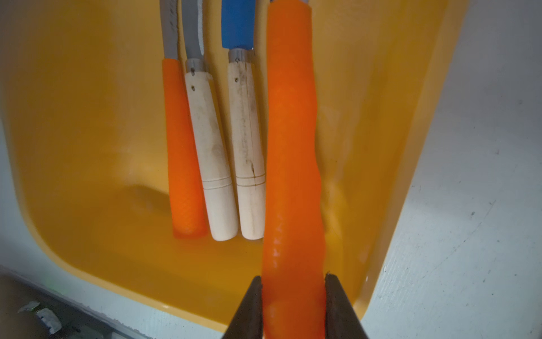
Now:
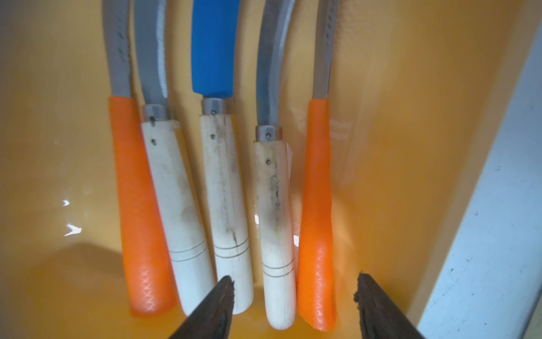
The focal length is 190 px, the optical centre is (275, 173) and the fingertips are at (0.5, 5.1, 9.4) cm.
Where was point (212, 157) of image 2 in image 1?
[236, 97]
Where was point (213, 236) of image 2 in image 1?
[235, 167]
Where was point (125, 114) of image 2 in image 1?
[173, 72]
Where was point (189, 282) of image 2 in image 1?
[217, 209]
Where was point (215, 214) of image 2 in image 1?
[237, 147]
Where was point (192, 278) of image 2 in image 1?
[220, 206]
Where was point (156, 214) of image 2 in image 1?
[193, 152]
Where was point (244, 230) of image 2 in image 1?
[261, 166]
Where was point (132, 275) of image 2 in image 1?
[175, 203]
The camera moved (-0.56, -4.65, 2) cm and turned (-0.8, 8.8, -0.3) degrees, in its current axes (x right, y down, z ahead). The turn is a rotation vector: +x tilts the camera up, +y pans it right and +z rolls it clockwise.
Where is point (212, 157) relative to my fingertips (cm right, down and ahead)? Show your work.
Same point in image 1: (236, 97)
Lens distortion: small, but non-square pixels can throw off triangulation
Depth by eye ≈ 11.2 cm
Right of the camera = (x - centre x) · depth / focal length = (212 - 275) · 11.2 / 190 = -3.7 cm
Down from the camera = (y - centre y) · depth / focal length = (157 - 173) · 11.2 / 190 = -0.9 cm
Offset = (right, down, depth) - fingertips = (-3.7, -0.9, 11.2) - (0.5, 5.1, 9.4) = (-4.2, -6.0, 1.8) cm
Between the fingers? no
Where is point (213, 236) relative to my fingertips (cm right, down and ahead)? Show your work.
Same point in image 1: (235, 167)
Lens distortion: small
Without the rotation = (235, 167) rotated by (0.8, -8.8, 0.3) degrees = (203, 164)
Shift in y = 164 - 236 = -72 px
Pixels from centre = 164 - 173 = -9 px
Depth = (focal length · move down - pixels from centre · move ahead) / shift = (190 · (-4.65) - (-9) · 2) / (-72) = (-883.5 - (-18)) / (-72) = -865.5 / (-72) = 12.0 cm
Right of the camera ≈ -3.9 cm
Down from the camera ≈ 3.7 cm
Offset = (right, down, depth) - fingertips = (-3.9, 3.7, 12.0) - (0.5, 5.1, 9.4) = (-4.4, -1.4, 2.6) cm
Between the fingers? no
